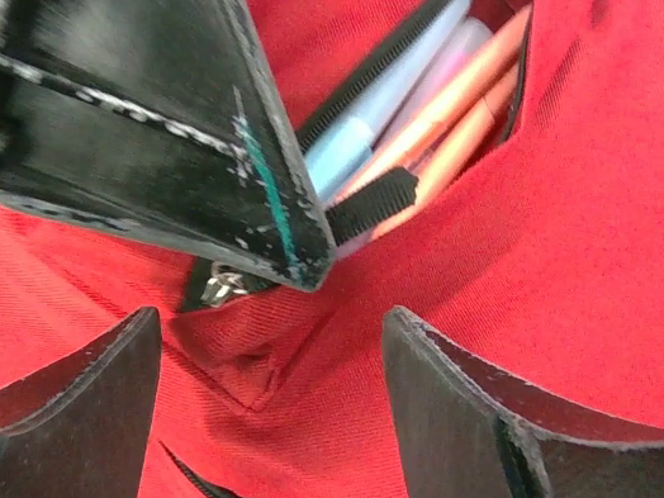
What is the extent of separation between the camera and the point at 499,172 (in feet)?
0.753

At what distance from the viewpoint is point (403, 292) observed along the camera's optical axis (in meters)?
0.213

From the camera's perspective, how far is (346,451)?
0.642 ft

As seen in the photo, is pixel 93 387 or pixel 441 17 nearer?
pixel 93 387

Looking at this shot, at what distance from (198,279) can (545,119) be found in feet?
0.538

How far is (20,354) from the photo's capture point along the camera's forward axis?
0.704 feet

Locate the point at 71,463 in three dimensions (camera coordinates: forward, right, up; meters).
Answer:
(0.079, -0.040, -0.033)

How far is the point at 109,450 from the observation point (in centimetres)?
9.8

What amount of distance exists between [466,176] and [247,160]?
11.5 cm

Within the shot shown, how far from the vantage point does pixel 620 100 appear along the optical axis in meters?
0.233

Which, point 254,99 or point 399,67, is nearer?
point 254,99

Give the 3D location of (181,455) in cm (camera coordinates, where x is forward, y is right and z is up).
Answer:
(19.4, -5.5, -7.5)

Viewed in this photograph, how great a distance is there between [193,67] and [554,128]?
0.177 m

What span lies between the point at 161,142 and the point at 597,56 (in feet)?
0.649

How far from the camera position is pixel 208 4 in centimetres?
9.9

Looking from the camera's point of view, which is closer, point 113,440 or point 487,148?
point 113,440

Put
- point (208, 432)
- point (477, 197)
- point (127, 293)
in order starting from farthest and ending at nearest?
1. point (477, 197)
2. point (208, 432)
3. point (127, 293)

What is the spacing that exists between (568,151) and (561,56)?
0.038 meters

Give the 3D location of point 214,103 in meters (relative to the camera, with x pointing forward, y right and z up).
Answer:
(0.105, -0.023, 0.028)

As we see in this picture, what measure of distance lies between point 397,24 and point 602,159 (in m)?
0.102

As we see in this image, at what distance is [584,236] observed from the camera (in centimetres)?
23.4

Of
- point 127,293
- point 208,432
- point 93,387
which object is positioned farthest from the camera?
point 208,432

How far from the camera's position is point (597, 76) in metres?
0.233
